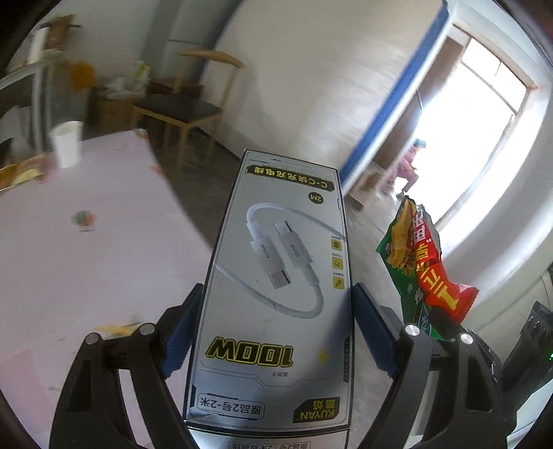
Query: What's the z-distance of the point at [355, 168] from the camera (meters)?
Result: 1.130
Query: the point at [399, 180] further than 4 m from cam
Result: Nope.
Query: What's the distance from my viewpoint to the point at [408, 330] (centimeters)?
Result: 6.7
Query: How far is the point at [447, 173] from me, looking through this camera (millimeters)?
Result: 2133
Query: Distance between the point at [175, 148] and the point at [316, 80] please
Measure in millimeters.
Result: 1008
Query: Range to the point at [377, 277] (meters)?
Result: 1.193
